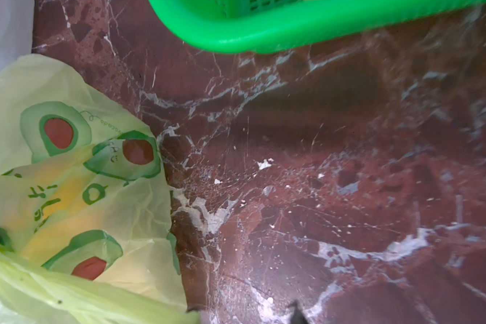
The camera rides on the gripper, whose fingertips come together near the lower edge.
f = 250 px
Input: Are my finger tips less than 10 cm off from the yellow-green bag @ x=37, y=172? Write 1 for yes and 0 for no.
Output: 0
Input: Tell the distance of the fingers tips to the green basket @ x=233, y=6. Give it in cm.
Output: 24.0
